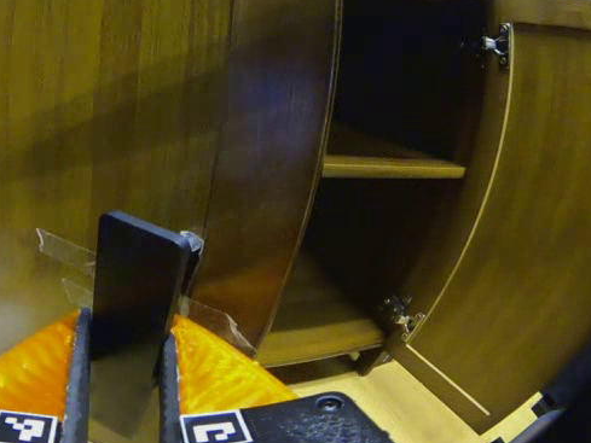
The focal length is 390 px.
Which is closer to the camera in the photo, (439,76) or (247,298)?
(247,298)

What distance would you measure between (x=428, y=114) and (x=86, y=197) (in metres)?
0.414

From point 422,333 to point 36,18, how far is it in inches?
20.68

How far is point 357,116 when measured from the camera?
0.563 m

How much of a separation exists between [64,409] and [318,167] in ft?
0.341

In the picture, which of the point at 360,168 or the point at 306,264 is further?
the point at 306,264

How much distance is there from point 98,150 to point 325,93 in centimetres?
9.1

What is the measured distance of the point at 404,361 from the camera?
48.5 cm

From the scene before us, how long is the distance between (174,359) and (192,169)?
0.072 metres

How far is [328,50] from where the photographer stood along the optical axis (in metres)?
0.104

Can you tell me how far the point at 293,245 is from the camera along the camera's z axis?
0.133 meters

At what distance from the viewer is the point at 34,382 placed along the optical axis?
0.080 meters

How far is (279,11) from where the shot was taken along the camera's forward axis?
10.2 cm

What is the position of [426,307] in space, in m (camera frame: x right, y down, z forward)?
(0.174, 0.125, 0.465)

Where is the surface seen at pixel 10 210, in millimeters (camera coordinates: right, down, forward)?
(-147, -1, 163)

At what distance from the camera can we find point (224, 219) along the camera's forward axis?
134 mm

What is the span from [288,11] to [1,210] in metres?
0.184

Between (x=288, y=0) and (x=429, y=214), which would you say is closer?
(x=288, y=0)

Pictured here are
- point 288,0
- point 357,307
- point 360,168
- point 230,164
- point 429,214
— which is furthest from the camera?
point 357,307

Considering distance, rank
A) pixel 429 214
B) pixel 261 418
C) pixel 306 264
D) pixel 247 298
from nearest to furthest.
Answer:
1. pixel 261 418
2. pixel 247 298
3. pixel 429 214
4. pixel 306 264

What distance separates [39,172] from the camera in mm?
147

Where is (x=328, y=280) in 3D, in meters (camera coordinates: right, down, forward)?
(0.060, 0.111, 0.645)

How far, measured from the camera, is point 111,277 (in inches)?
4.32
